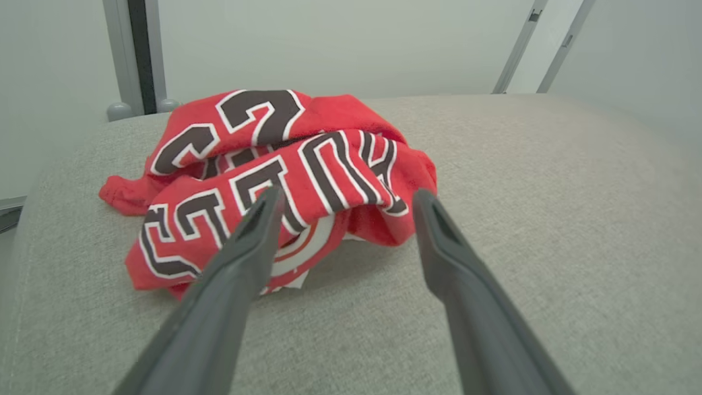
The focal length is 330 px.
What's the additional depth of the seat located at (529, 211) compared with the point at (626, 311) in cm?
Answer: It's 6.9 cm farther away.
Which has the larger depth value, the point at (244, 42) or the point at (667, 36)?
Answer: The point at (667, 36), it's more distant.
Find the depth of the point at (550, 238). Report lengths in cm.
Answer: Around 27.6 cm.
